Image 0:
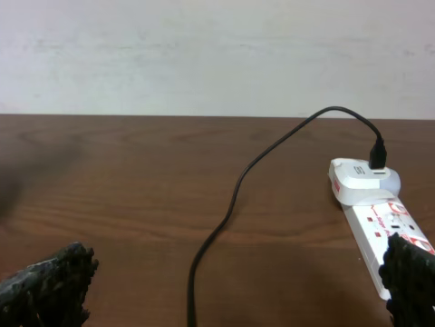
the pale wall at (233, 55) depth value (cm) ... 55.4
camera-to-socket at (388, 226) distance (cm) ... 29.4
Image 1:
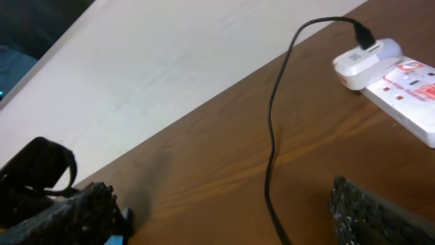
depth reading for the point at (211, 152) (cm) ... 43.7
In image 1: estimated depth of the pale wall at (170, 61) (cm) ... 58.5
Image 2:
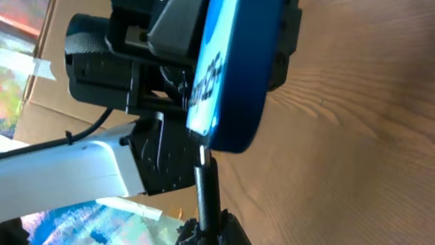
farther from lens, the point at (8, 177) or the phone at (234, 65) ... point at (8, 177)
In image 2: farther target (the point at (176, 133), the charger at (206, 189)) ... point at (176, 133)
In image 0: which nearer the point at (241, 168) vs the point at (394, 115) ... point at (241, 168)
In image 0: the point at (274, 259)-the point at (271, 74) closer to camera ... point at (274, 259)
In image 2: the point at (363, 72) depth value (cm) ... 37.5
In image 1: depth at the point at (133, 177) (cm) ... 57.8
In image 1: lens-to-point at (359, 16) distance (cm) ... 45.0
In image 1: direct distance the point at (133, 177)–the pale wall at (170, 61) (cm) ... 32.2
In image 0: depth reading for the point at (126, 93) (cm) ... 61.1
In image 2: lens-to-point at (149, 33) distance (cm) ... 12.8
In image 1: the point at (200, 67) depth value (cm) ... 59.3
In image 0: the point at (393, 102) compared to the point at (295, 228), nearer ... point at (295, 228)
